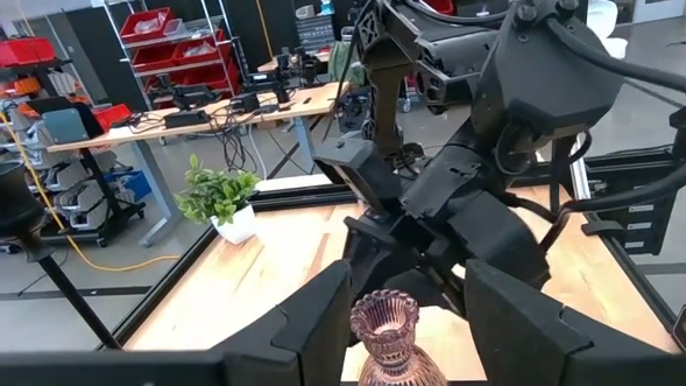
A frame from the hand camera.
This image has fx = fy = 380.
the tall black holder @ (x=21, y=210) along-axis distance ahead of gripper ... 64 millimetres
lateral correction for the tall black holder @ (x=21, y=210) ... left: 172 millimetres
